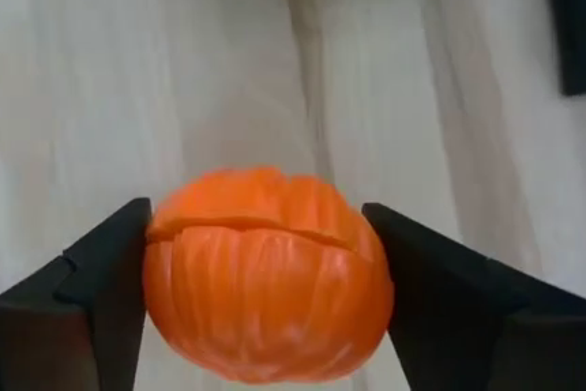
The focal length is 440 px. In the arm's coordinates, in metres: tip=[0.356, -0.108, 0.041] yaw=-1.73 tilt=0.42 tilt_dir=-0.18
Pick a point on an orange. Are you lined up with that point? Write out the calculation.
Orange: at (266, 274)
Where the gripper would land: (270, 226)
Gap right in the picture ≈ -0.003 m
Gap up in the picture ≈ -0.005 m
Picture right, in the arm's axes = (cos(yaw), sin(yaw)) = (cos(-1.73), sin(-1.73)) = (-0.159, -0.987)
Picture up, in the arm's axes = (-sin(yaw), cos(yaw)) = (0.987, -0.159)
Move = gap right × picture right + gap up × picture up = -0.003 × (-0.159, -0.987) + (-0.005) × (0.987, -0.159) = (-0.004, 0.004) m
Goal = tip + move = (0.356, -0.108) + (-0.004, 0.004) = (0.352, -0.104) m
Distance to move = √((-0.004)² + 0.004²) = 0.006 m
Lined up (within 0.02 m)? 0.006 < 0.02, so yes
